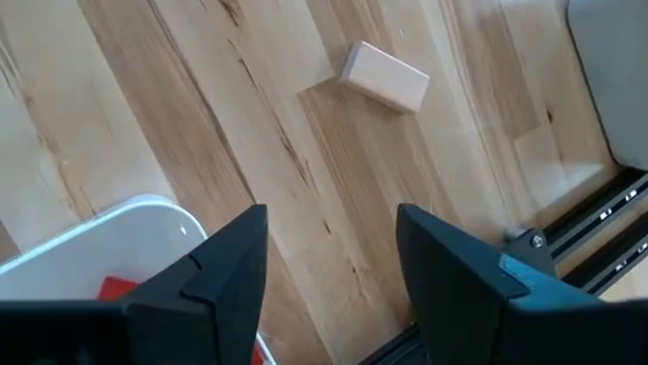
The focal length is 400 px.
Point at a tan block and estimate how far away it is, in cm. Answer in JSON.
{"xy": [386, 77], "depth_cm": 28.0}
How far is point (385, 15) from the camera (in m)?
0.293
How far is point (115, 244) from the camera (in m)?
0.237
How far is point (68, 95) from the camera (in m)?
0.227
